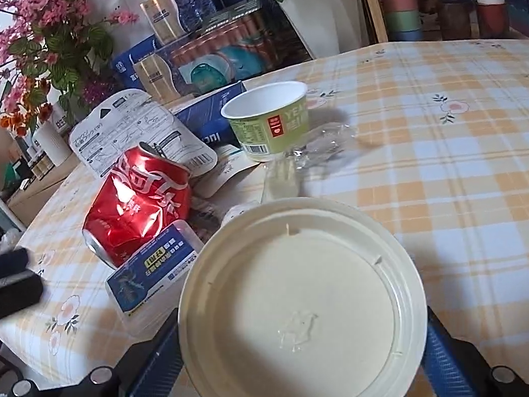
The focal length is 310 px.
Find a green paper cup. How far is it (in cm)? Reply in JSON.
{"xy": [267, 116], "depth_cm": 25.3}
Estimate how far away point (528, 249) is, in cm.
14.8
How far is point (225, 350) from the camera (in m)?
0.108
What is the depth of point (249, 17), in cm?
51.0
